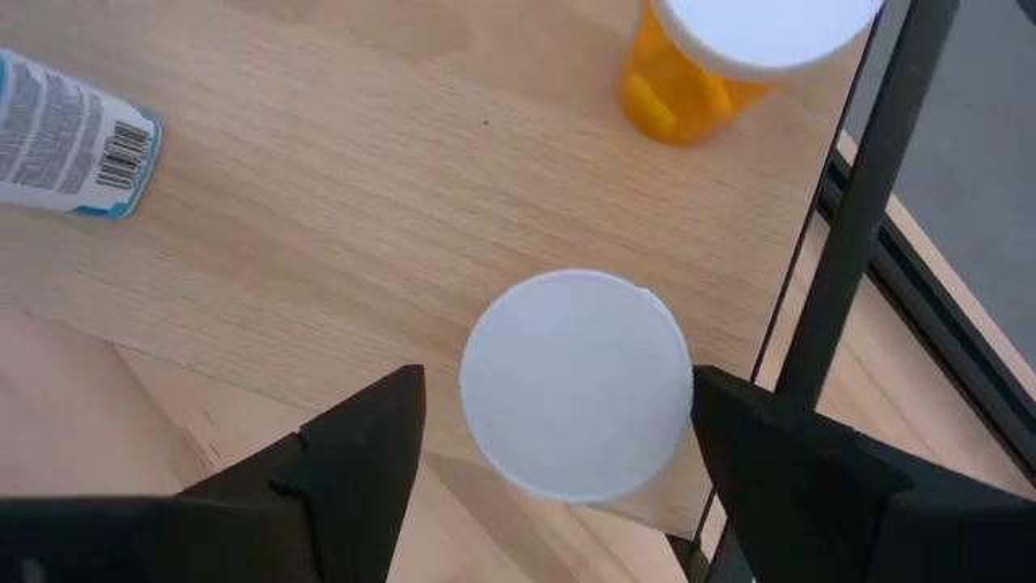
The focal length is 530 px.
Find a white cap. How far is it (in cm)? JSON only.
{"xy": [577, 379], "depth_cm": 10.0}
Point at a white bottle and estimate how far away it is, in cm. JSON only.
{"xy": [81, 140], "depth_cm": 14.0}
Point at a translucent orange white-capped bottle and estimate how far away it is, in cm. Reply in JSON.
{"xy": [717, 47], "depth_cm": 9.8}
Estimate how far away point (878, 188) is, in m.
0.128
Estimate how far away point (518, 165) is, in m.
0.166
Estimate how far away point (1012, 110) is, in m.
1.233
